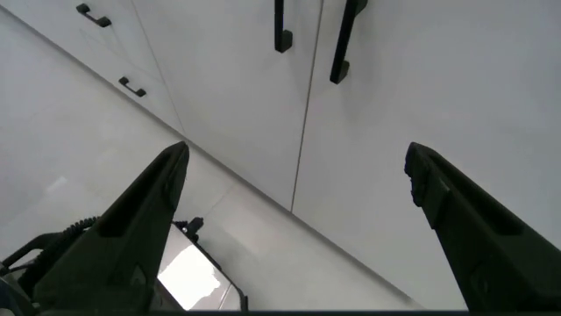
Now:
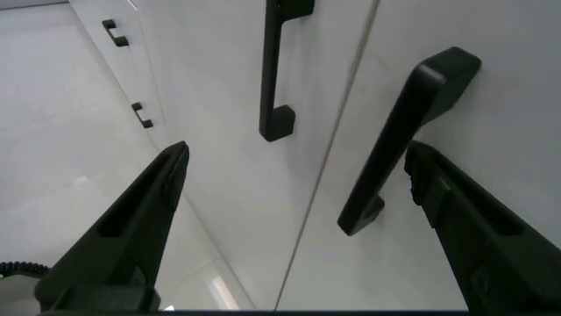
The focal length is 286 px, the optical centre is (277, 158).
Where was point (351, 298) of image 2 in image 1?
[343, 131]
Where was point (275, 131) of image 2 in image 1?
[285, 45]
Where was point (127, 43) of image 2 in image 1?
[110, 22]
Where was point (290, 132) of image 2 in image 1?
[291, 46]
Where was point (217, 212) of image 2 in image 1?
[233, 137]
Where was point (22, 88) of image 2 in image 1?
out of view
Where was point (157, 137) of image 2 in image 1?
[152, 104]
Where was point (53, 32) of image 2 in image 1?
out of view
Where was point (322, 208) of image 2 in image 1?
[318, 83]
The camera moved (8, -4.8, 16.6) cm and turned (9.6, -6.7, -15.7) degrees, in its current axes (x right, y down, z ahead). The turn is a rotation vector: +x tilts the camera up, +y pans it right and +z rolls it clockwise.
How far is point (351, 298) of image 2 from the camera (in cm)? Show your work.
Same point in image 1: (343, 131)
Lens distortion: small
Without the rotation = (343, 131) rotated by (-9.6, 6.7, 15.7) degrees = (378, 203)
Parallax in y = 203 − 298 = -95 px
Pixels from centre = 203 − 158 = 45 px
Depth = (focal length × move down − pixels from centre × move ahead) ÷ parallax = (286 × (-4.8) − 45 × 16.6) ÷ (-95) = (-1372.8 − 747) ÷ (-95) = -2119.8 ÷ (-95) = 22.3 cm
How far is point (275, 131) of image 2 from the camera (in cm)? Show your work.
Same point in image 1: (285, 45)
Lens distortion: small
Without the rotation = (285, 45) rotated by (-9.6, 6.7, 15.7) degrees = (340, 106)
Parallax in x = 340 − 275 = 65 px
Pixels from centre = 340 − 277 = 63 px
Depth = (focal length × move right − pixels from centre × move ahead) ÷ parallax = (286 × 8 − 63 × 16.6) ÷ 65 = (2288 − 1045.8) ÷ 65 = 1242.2 ÷ 65 = 19.1 cm
